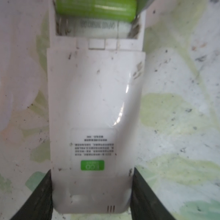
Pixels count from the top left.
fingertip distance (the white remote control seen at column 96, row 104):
6 cm.
